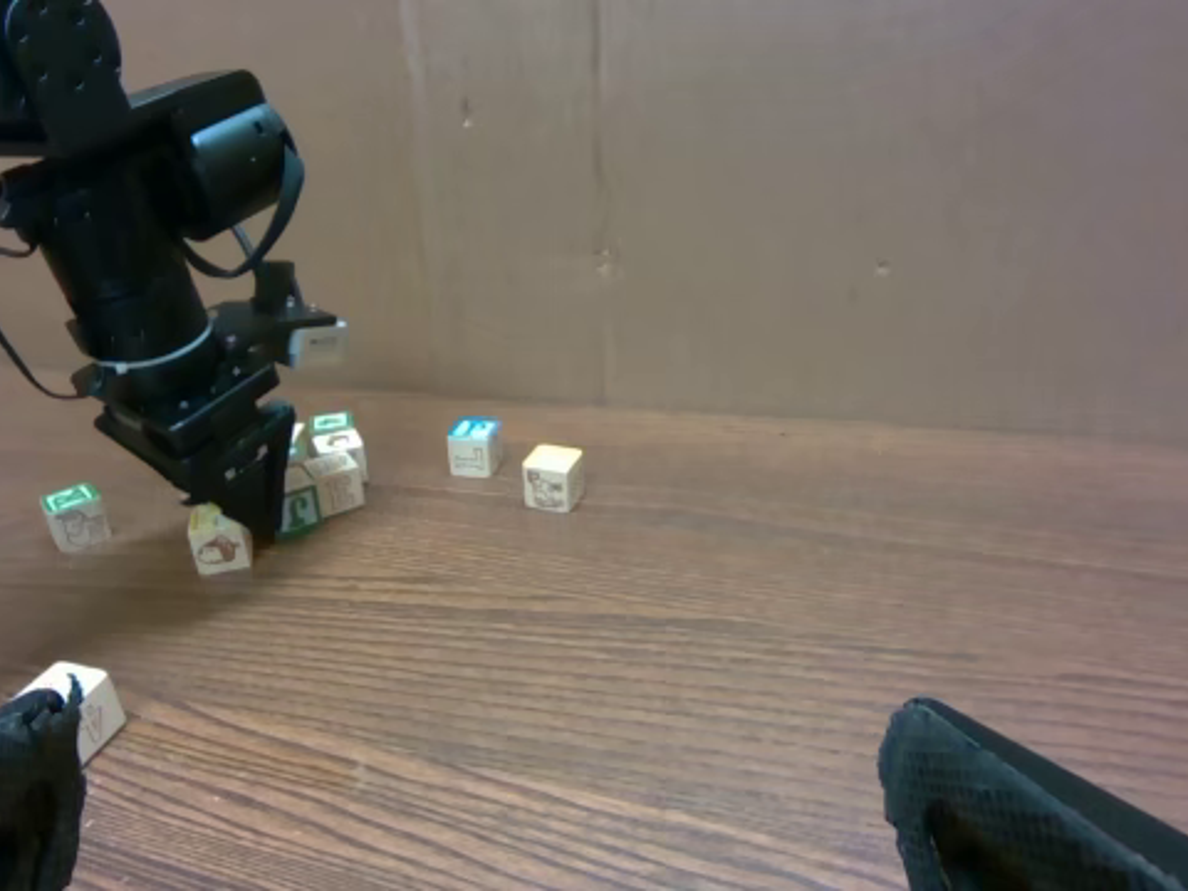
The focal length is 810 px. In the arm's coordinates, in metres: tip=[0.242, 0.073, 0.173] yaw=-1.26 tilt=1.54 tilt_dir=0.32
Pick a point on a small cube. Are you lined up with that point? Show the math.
Small cube: at (553, 466)
Going straight down, the gripper lands: below the picture
Offset right in the picture ~ 0.018 m
Offset up in the picture ~ 0.366 m
Picture right, in the arm's axes = (cos(yaw), sin(yaw)) = (cos(-1.26), sin(-1.26)) = (0.306, -0.952)
Picture up, in the arm's axes = (-sin(yaw), cos(yaw)) = (0.952, 0.306)
Move = offset right * picture right + offset up * picture up = 0.018 * (0.306, -0.952) + 0.366 * (0.952, 0.306) = (0.354, 0.095) m
Target = tip + move = (0.242, 0.073) + (0.354, 0.095) = (0.596, 0.168) m
Length of the move = sqrt(0.354**2 + 0.095**2) = 0.367 m
Lined up (within 0.02 m)? 0.367 >= 0.02, so no
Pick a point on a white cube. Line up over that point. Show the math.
White cube: at (219, 535)
Going straight down, the gripper lands: below the picture
Offset right in the picture ~ -0.176 m
Offset up in the picture ~ 0.318 m
Picture right, in the arm's axes = (cos(yaw), sin(yaw)) = (cos(-1.26), sin(-1.26)) = (0.306, -0.952)
Picture up, in the arm's axes = (-sin(yaw), cos(yaw)) = (0.952, 0.306)
Move = offset right * picture right + offset up * picture up = -0.176 * (0.306, -0.952) + 0.318 * (0.952, 0.306) = (0.249, 0.265) m
Target = tip + move = (0.242, 0.073) + (0.249, 0.265) = (0.491, 0.338) m
Length of the move = sqrt(0.249**2 + 0.265**2) = 0.364 m
Lined up before the move (within 0.02 m)? 0.364 >= 0.02, so no
